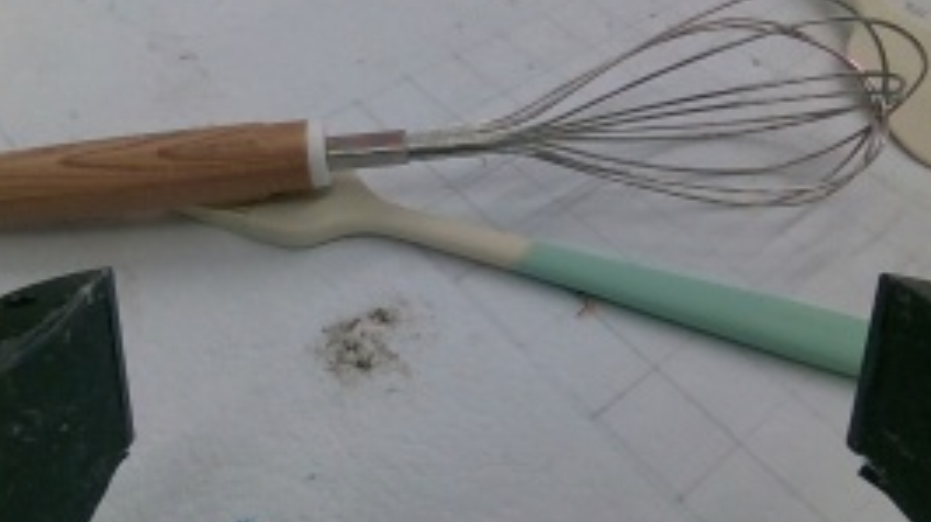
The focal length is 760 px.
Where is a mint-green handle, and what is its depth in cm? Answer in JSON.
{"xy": [796, 331], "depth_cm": 17.2}
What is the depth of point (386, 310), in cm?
18.3
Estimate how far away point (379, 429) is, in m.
0.16
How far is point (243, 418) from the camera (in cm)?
16.4
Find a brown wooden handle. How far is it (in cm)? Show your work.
Position in the image: (236, 162)
Endpoints: (70, 143), (79, 220)
Size in the image = sqrt((79 - 70)^2 + (220 - 143)^2) = 78 px
True size ≈ 1.9 cm
Distance = focal length * true size / size in the image = 760 * 1.9 / 78 = 18.5 cm
